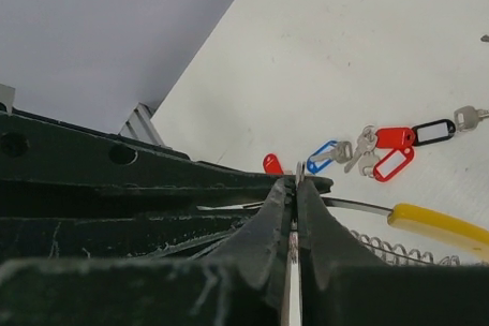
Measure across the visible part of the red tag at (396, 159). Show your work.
True size ≈ 4.9 cm
Opposite edges: (375, 178), (411, 147)
Size in the image = sqrt((411 - 375)^2 + (178 - 147)^2) = 48 px
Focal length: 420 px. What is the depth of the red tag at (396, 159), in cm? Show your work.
Depth = focal length * true size / size in the image = 420 * 4.9 / 48 = 42.9 cm
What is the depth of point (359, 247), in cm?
8.7
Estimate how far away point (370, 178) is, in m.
0.438
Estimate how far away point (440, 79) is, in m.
0.426
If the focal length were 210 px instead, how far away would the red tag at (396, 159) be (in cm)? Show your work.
Depth = focal length * true size / size in the image = 210 * 4.9 / 48 = 21.4 cm
